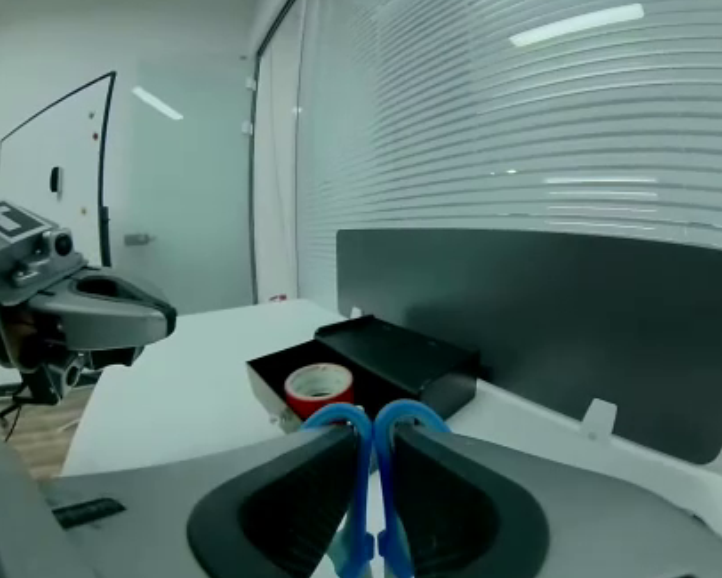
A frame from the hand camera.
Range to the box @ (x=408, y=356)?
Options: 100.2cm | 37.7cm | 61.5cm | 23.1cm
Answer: 37.7cm
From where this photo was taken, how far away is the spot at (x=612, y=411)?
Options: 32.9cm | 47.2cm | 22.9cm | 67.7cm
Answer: 22.9cm
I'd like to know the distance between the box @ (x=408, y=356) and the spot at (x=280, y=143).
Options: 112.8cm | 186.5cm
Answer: 186.5cm
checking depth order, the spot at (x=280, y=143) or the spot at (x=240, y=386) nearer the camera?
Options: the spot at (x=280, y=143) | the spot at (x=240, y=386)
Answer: the spot at (x=240, y=386)
